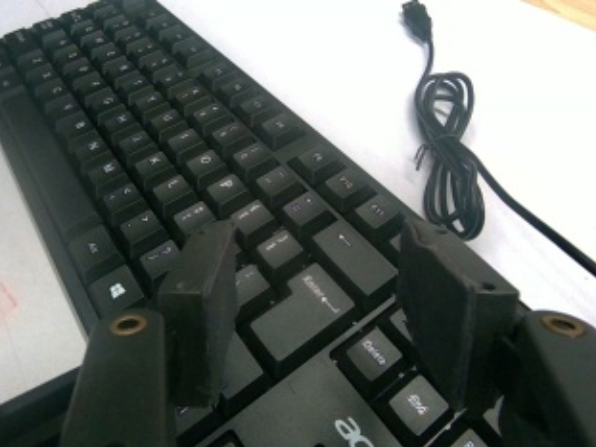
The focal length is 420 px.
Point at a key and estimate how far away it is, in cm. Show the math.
Pixel: (342, 248)
Edge pixels: (321, 230), (388, 296)
Apparent span = sqrt((388 - 321)^2 + (296 - 230)^2) = 94 px
True span: about 3.5 cm
Depth = focal length * true span / apparent span = 420 * 3.5 / 94 = 15.6 cm
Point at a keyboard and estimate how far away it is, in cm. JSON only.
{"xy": [156, 148], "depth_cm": 19.3}
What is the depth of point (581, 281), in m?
0.170
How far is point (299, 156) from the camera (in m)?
0.184
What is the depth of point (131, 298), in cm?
14.8
